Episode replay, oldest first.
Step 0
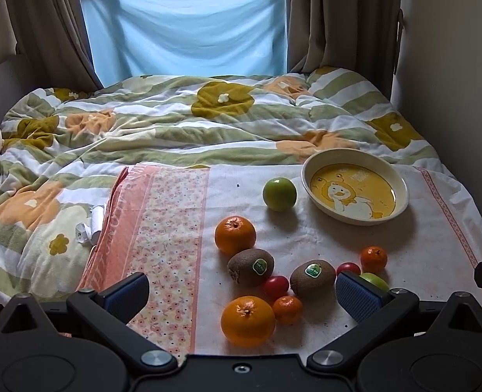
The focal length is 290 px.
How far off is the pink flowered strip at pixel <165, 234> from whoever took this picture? Around 45.5cm
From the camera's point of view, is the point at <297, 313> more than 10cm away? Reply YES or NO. YES
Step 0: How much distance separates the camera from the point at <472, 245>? Around 39.8cm
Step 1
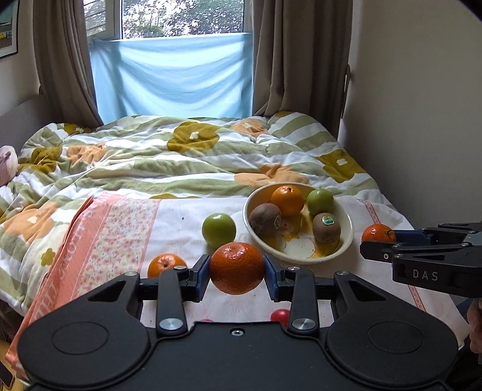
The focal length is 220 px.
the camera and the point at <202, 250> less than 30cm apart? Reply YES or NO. NO
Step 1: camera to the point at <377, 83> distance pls Around 91.5cm
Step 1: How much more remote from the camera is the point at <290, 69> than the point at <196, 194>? Around 31.1cm
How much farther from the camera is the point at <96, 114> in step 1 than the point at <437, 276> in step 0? 93.9cm
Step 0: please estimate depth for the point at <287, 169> Around 57.9cm
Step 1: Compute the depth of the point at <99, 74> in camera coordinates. Around 119.5cm
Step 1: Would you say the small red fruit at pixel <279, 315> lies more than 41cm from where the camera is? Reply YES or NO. NO
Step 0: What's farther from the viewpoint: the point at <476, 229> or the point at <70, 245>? The point at <70, 245>
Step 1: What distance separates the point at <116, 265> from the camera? Around 32.5cm
